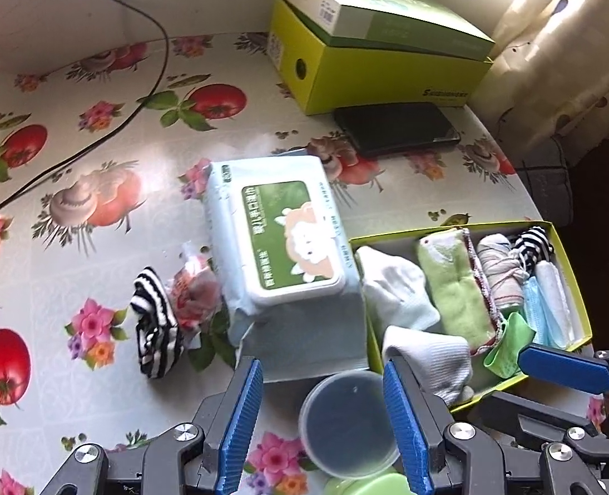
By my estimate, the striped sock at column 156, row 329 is 8 inches from the camera.
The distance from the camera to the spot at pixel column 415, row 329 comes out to 10 inches.
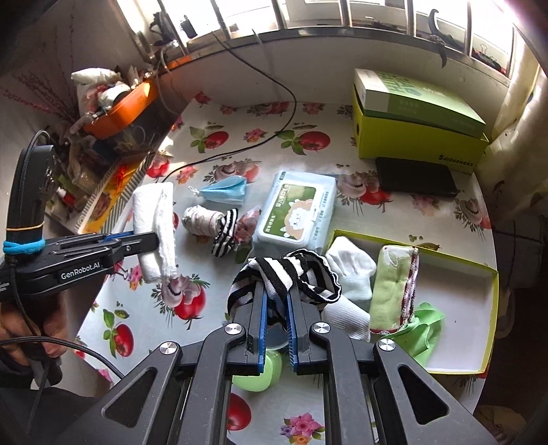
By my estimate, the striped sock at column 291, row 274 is 4 inches from the camera.
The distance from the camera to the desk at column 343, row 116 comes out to 17 inches.
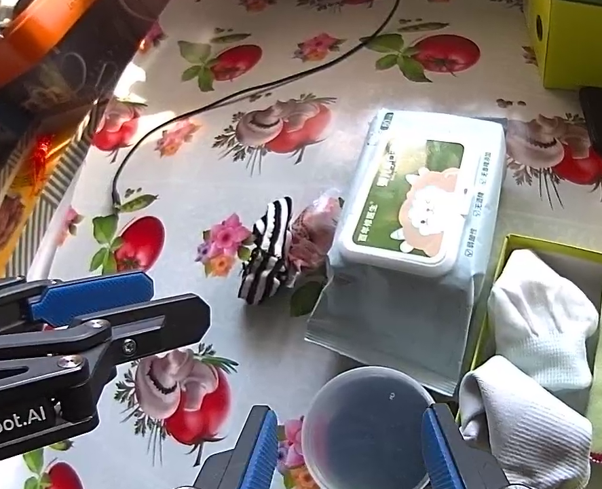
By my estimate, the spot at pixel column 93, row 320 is 5 inches from the camera.
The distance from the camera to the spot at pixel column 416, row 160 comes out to 9 inches.
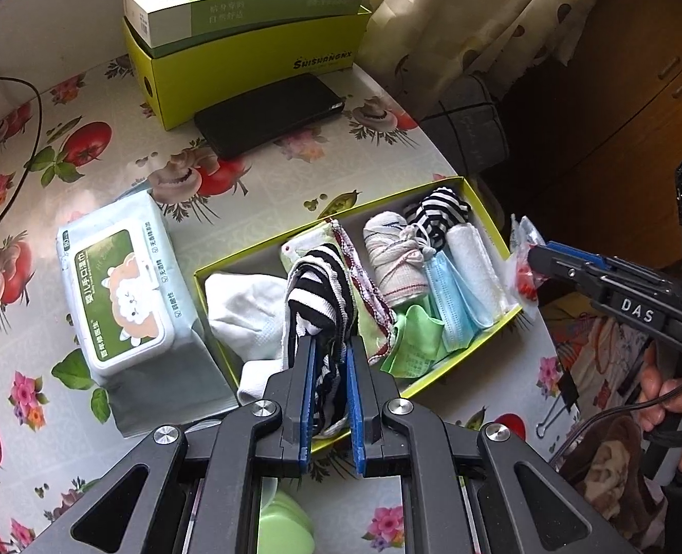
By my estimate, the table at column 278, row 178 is 12 inches from the camera.
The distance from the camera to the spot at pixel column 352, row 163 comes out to 13 inches.
